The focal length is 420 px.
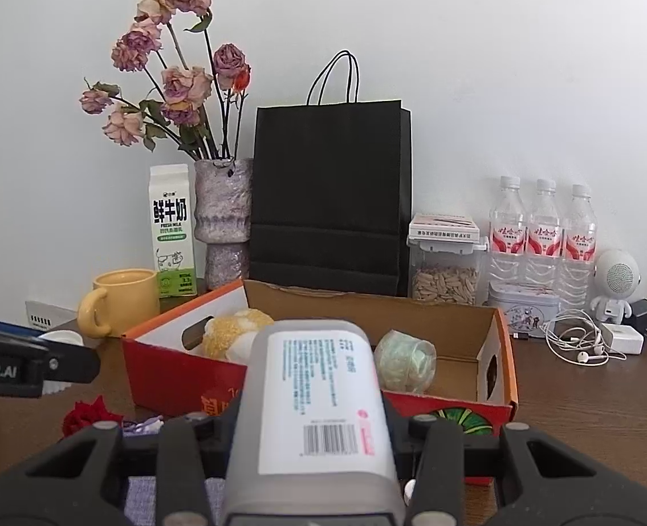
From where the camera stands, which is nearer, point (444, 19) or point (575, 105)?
point (575, 105)

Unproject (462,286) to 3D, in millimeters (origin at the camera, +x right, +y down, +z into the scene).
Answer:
(202, 32, 596)

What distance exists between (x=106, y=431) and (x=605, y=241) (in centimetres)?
74.7

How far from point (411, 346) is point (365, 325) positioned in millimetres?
128

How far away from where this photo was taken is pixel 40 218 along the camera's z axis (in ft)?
3.554

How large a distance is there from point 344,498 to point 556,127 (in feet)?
2.358

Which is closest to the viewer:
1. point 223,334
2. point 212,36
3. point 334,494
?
point 334,494

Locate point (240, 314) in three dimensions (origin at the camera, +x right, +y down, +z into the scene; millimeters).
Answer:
(-91, 56, 461)

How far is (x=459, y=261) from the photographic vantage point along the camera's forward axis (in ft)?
1.963

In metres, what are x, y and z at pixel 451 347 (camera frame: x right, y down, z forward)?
(0.151, 0.097, 0.475)

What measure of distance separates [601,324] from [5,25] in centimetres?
193.0

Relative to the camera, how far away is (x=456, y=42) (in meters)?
0.640

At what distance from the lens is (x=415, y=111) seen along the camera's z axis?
27.05 inches

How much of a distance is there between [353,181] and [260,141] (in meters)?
0.174

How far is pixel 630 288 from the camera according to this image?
54.6 centimetres

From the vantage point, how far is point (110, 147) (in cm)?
93.2

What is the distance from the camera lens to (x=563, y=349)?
50.2 cm

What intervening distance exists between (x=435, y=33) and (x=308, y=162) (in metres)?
0.329

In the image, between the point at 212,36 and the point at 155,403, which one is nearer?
the point at 155,403

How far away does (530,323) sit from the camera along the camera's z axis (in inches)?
21.71

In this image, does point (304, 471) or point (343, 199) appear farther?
point (343, 199)

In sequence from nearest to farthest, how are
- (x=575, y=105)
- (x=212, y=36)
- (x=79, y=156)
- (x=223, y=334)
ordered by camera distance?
(x=223, y=334) → (x=575, y=105) → (x=212, y=36) → (x=79, y=156)

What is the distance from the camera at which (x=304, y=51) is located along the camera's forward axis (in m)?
0.733
